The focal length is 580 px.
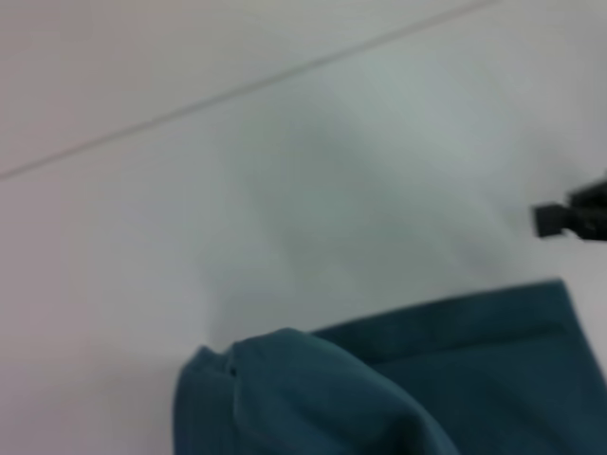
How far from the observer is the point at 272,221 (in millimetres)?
459

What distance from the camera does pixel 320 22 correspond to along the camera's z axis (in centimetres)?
57.4

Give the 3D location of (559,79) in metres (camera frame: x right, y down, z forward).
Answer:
(0.268, -0.157, 0.598)

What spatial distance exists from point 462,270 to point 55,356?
309 mm

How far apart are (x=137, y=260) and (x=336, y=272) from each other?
15.0 cm

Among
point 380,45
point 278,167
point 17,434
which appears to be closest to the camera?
point 17,434

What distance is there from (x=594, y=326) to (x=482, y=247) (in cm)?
10.6

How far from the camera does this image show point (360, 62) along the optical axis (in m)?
0.559

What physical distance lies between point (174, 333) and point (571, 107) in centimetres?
44.5

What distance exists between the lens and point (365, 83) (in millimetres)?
547

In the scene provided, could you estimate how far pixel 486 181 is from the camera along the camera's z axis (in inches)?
20.38

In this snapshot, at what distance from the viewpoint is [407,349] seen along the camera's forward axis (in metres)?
0.415

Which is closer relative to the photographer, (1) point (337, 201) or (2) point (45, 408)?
(2) point (45, 408)

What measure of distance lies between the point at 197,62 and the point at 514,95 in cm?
30.9

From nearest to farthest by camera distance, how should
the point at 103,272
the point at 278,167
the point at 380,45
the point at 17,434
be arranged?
1. the point at 17,434
2. the point at 103,272
3. the point at 278,167
4. the point at 380,45

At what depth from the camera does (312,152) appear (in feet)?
1.636

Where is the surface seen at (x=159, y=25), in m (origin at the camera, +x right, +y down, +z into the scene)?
(-0.126, -0.189, 0.533)

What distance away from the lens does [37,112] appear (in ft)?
1.528

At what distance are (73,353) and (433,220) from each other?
0.972ft

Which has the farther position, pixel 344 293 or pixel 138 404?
pixel 344 293

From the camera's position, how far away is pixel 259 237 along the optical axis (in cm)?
45.0

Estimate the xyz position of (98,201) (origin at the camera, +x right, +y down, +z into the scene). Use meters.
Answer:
(-0.150, -0.023, 0.439)

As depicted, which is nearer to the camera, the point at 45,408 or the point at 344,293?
the point at 45,408
